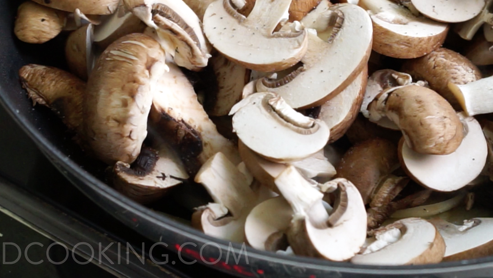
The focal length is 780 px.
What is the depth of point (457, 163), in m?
0.311
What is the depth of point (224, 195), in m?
0.307
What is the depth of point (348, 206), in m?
0.288
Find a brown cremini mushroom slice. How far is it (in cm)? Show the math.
Position in the image: (122, 96)
Edge pixels: (105, 160), (138, 34)
Size in the image = √((138 − 105)² + (160 − 34)²) = 130 px
Real size ≈ 5.0 cm
Depth = focal length × real size / size in the image = 780 × 5.0 / 130 = 30.0 cm
